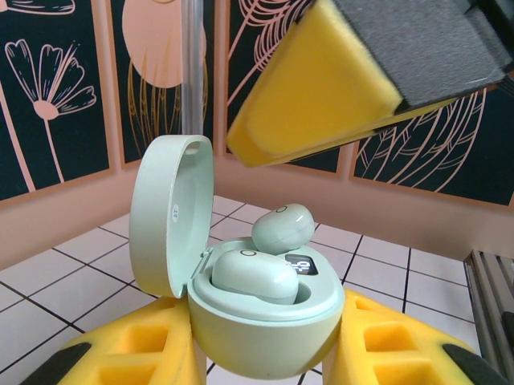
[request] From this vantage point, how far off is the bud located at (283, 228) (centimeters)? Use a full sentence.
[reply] From where the picture was taken, the bud located at (283, 228) is about 10.6cm away.
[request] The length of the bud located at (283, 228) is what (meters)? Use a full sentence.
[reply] Based on the photo, the length of the bud located at (283, 228) is estimated at 0.022m.
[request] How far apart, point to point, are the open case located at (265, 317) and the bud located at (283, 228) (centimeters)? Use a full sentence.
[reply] The distance separating the open case located at (265, 317) and the bud located at (283, 228) is roughly 3.9cm.
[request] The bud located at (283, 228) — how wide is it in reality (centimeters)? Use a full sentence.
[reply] The width across the bud located at (283, 228) works out to 1.5cm.
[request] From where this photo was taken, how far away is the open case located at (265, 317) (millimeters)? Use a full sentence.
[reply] The camera is separated from the open case located at (265, 317) by 71mm.
